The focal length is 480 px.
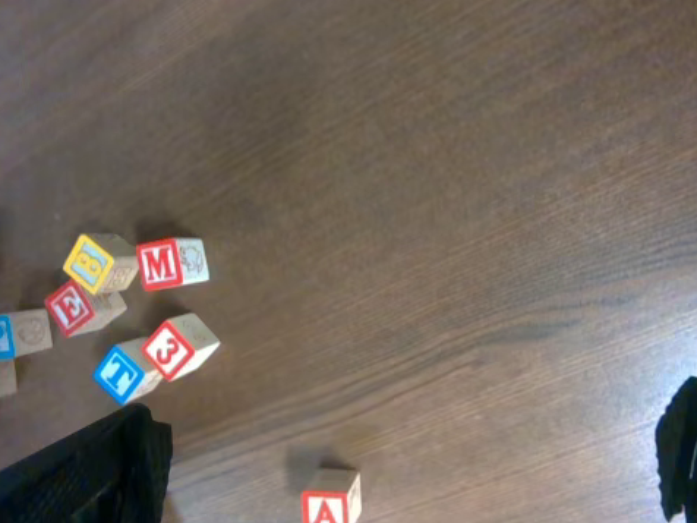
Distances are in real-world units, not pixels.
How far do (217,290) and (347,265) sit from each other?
97mm

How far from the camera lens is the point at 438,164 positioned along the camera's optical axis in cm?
29.8

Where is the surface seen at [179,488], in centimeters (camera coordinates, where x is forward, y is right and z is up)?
(36.1, -12.4, -16.8)

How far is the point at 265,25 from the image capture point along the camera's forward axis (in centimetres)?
32.5

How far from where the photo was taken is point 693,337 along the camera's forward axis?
0.861ft

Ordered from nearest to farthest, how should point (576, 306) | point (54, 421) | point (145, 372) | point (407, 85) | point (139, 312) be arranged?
point (576, 306) < point (407, 85) < point (145, 372) < point (139, 312) < point (54, 421)

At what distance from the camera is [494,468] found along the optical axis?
299 millimetres

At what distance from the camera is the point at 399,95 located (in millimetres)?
303

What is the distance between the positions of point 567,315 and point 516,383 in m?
0.05

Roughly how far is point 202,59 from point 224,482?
0.987 feet

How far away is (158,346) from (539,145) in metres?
0.28

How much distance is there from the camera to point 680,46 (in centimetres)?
25.7

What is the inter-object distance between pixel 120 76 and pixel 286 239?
17.3 cm

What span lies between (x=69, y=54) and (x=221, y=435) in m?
0.30

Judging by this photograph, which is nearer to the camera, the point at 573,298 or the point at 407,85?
the point at 573,298

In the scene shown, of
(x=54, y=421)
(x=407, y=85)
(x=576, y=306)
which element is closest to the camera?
(x=576, y=306)

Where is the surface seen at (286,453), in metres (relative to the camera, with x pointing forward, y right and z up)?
(0.337, -0.043, -0.134)

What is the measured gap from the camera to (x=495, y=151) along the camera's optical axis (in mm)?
288

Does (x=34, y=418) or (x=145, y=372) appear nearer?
(x=145, y=372)

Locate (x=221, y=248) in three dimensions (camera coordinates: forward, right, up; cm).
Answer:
(34.2, -8.8, 0.9)

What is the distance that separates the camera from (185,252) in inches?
12.66

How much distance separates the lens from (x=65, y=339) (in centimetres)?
38.1
